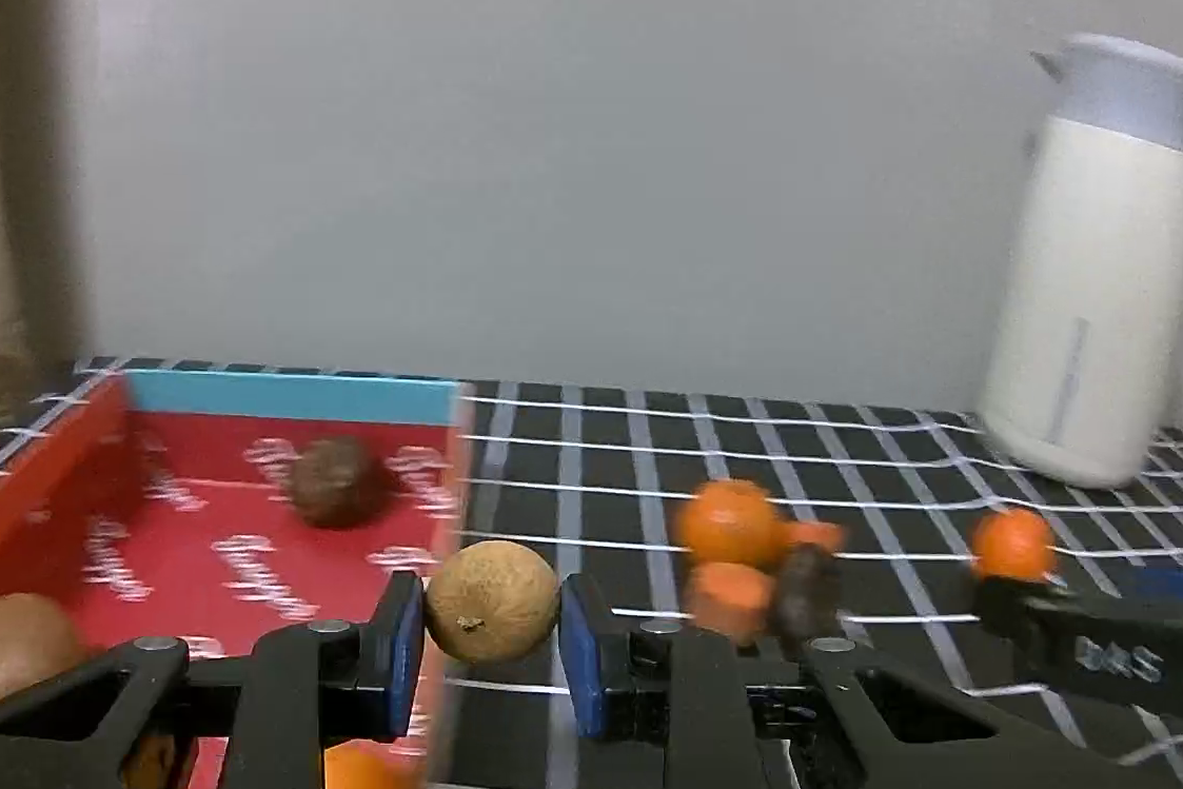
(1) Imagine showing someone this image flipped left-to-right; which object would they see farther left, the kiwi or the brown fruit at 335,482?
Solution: The brown fruit.
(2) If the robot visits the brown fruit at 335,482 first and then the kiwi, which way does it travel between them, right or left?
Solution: Left.
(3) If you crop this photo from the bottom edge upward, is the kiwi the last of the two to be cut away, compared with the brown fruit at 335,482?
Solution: No.
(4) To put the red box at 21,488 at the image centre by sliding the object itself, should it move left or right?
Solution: Right.
